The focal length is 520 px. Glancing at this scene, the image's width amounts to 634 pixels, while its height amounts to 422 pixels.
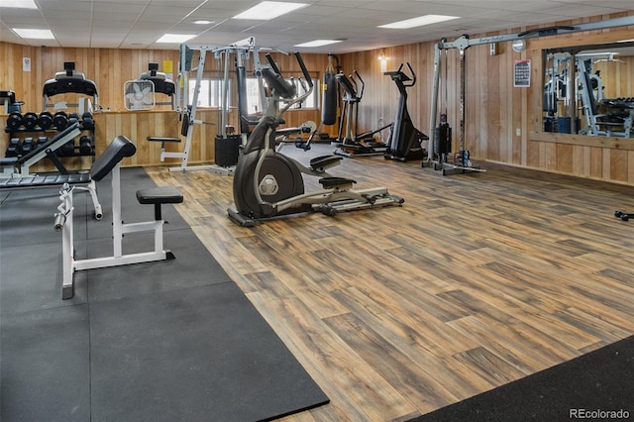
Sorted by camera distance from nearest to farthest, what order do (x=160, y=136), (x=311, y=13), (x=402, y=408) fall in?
(x=402, y=408)
(x=311, y=13)
(x=160, y=136)

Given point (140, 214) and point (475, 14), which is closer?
point (140, 214)

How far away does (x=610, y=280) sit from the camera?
314 centimetres

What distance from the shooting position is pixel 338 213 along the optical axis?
16.5ft

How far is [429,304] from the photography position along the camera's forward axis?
2842 mm

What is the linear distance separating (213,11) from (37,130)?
3.11 meters

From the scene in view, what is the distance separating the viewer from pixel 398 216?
195 inches

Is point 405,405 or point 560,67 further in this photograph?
point 560,67

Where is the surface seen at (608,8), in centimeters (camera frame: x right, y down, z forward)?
(355, -247, 638)

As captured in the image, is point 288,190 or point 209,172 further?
point 209,172

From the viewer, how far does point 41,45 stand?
1027cm

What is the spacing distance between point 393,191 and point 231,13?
10.3 feet

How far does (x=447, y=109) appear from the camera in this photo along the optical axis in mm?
9680

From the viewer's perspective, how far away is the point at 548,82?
7602mm

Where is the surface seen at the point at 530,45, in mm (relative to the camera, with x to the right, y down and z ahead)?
(3184, -2474, 7805)

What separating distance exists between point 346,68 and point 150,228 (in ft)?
34.0

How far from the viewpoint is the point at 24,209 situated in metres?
5.18

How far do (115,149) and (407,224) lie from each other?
251 centimetres

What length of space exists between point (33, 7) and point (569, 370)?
673 centimetres

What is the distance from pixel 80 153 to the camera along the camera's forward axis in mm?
7656

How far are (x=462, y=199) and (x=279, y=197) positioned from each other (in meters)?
2.11

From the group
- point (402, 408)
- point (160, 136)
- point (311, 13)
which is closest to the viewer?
point (402, 408)

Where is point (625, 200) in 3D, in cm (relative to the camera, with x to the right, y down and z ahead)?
(328, -11, 556)
